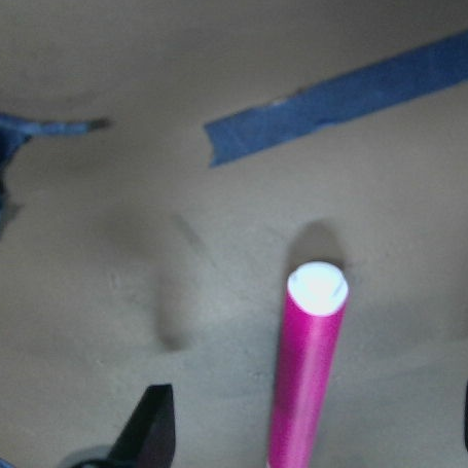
In the wrist camera view, aligning the jaws with the pink pen at pixel (x=307, y=387) takes a move of 0.5 centimetres to the left and 1.3 centimetres up.
The camera is separated from the pink pen at pixel (x=307, y=387) by 13.7 centimetres.
